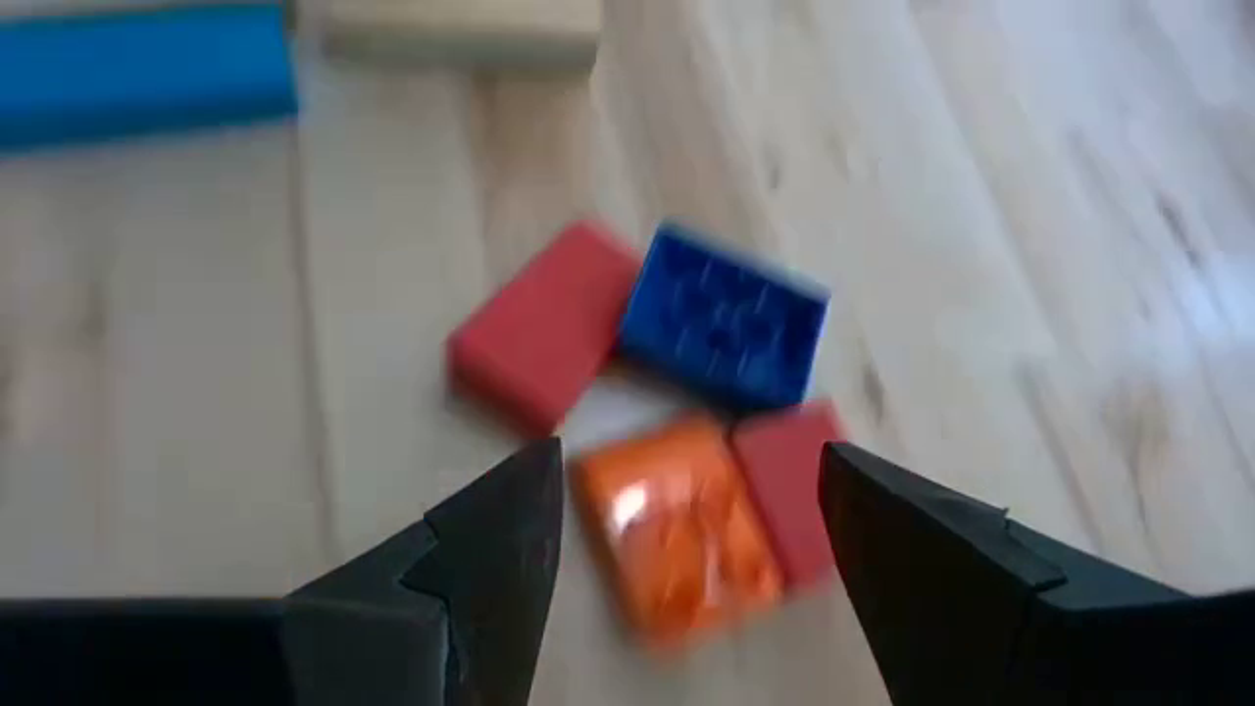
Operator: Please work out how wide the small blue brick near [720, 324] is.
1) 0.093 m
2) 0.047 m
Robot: 2
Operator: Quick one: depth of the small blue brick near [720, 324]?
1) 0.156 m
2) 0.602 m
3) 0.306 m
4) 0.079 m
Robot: 1
